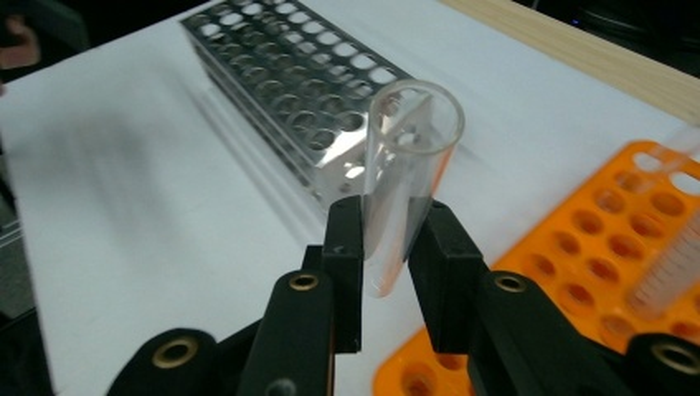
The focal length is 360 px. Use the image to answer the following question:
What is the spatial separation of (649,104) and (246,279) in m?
0.377

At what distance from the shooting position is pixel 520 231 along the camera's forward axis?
0.857 ft

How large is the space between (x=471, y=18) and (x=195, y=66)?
331 mm

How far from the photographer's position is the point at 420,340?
0.591 feet

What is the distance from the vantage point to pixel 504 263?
199 millimetres

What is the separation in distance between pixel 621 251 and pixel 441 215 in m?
0.172

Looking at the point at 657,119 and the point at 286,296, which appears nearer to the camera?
the point at 286,296

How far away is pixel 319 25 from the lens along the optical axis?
0.319 meters

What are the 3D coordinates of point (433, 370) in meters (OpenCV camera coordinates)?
(0.040, 0.083, 0.172)

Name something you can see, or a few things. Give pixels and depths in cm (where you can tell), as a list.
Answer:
- clear tube (408, 175)
- metal rack (289, 75): 27.6 cm

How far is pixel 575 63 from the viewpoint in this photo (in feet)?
1.288

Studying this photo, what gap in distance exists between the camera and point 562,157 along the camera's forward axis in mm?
296

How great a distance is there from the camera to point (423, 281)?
86 mm

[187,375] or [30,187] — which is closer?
[187,375]

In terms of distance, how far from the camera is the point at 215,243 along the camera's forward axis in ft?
0.925

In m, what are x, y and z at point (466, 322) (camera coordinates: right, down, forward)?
(0.025, 0.026, 0.076)

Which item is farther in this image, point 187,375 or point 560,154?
point 560,154

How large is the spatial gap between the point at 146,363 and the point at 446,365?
0.503 feet
